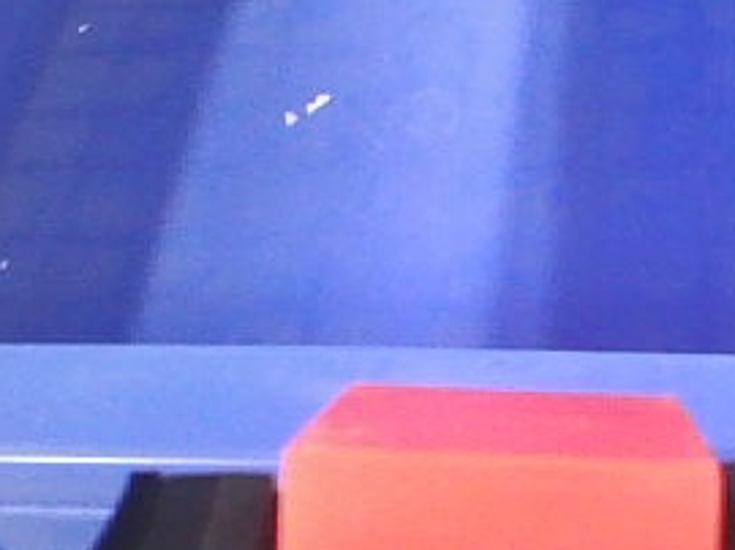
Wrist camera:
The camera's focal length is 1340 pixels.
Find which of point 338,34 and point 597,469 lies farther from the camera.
point 338,34
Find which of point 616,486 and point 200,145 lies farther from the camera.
point 200,145
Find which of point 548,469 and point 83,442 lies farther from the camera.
point 83,442
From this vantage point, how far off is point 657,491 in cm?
9.7 centimetres
